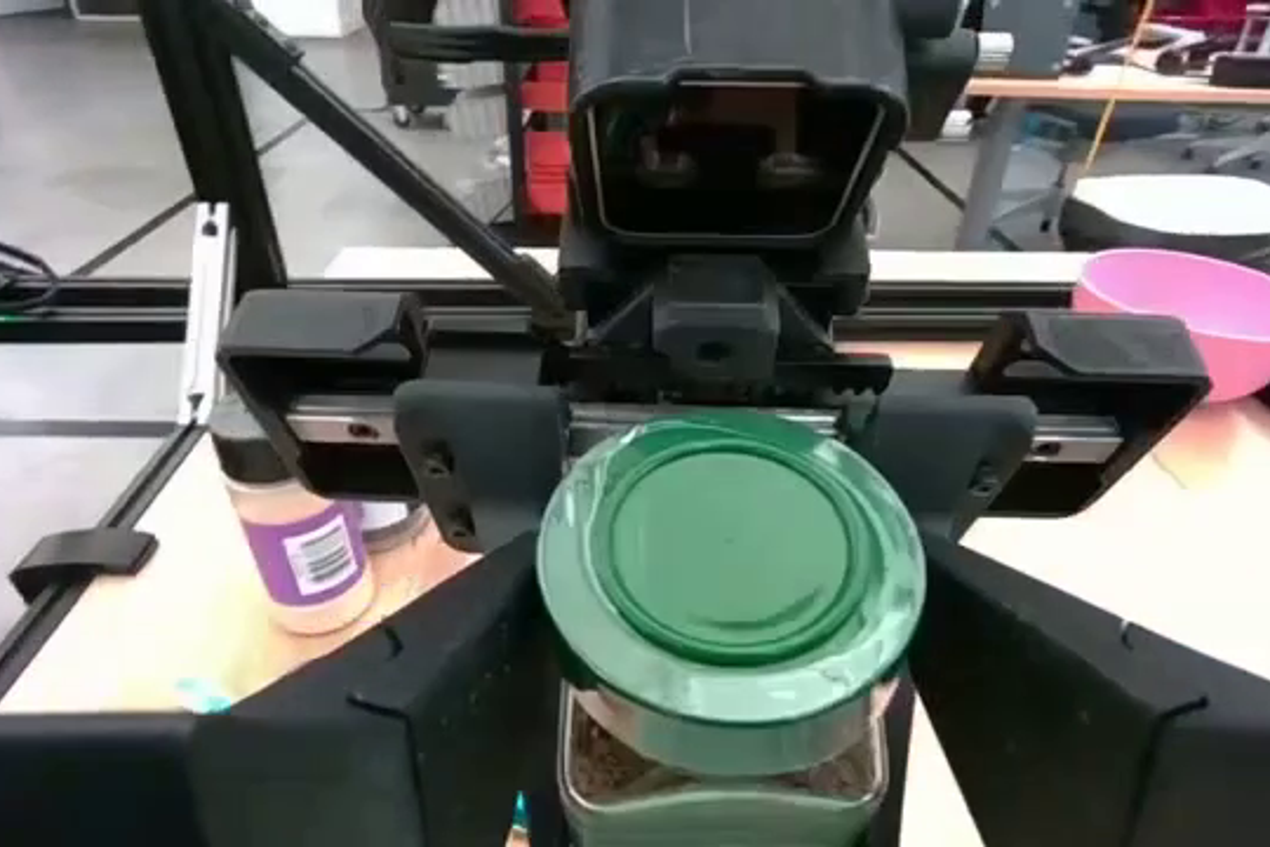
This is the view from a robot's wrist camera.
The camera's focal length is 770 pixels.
Pulled directly away from the camera, would the black cap @ (255, 467) lead the way ahead of the lid @ (734, 577)?
yes
For a time-of-flight sensor at the lens, would the lid @ (734, 577) or the black cap @ (255, 467) return its echo later? Answer the black cap @ (255, 467) or the lid @ (734, 577).
the black cap
If the robot visits the lid @ (734, 577) first and then the black cap @ (255, 467), which way does it travel between them, left or right?
left
On the horizontal interval spanning the centers of the black cap @ (255, 467) and the lid @ (734, 577), which end, right or left, is the black cap @ (255, 467) at?
left
